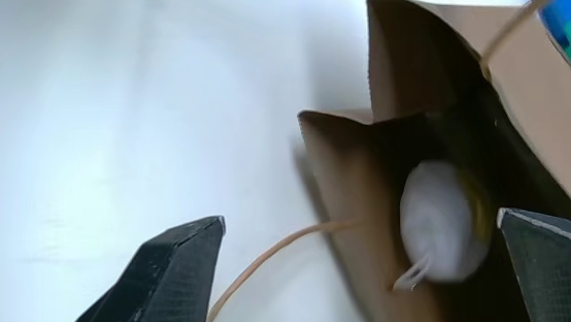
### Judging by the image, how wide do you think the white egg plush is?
0.048 m

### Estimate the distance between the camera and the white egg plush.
0.209 m

